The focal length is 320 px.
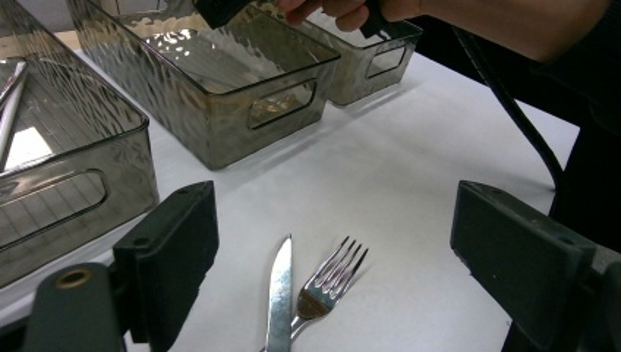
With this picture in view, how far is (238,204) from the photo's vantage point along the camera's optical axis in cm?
25.4

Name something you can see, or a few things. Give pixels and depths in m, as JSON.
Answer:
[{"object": "fork", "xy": [327, 282], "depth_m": 0.221}, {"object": "knife", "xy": [280, 292], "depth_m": 0.208}]

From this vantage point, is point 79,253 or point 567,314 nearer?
point 567,314

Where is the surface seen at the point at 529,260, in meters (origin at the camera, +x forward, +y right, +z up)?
(0.070, 0.049, -0.019)

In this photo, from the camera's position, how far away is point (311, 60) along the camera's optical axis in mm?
338

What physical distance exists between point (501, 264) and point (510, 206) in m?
0.015

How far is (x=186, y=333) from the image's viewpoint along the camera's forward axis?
18.1 centimetres

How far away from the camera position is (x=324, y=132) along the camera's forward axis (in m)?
0.346

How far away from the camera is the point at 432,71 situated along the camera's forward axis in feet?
1.748

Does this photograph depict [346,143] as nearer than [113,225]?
No

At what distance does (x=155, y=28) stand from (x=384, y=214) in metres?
0.382

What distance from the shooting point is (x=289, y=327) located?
7.58 inches

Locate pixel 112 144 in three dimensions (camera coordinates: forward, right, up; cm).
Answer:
(17.5, -11.0, 1.8)

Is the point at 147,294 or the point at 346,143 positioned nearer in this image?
the point at 147,294

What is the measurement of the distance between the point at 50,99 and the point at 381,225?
322 millimetres

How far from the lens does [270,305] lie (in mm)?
201

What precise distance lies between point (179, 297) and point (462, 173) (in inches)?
13.19

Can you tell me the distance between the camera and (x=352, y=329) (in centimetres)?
20.2
